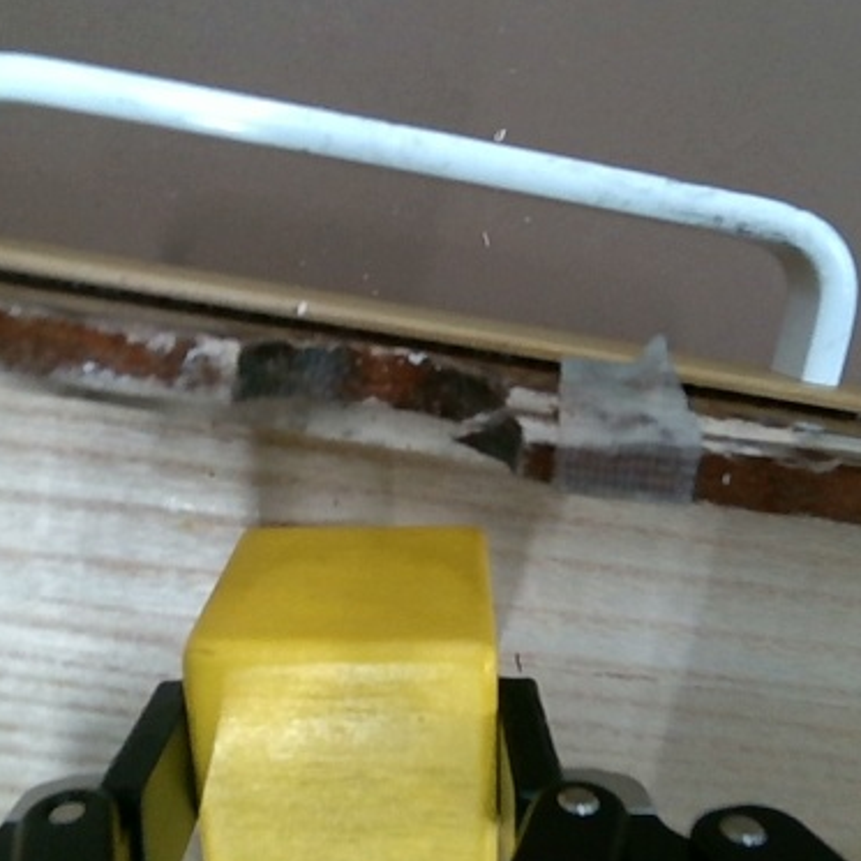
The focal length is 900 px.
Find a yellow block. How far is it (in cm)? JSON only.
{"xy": [342, 707], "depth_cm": 14.2}
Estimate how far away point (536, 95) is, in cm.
28.2
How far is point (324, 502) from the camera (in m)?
0.191
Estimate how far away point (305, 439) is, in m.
0.188
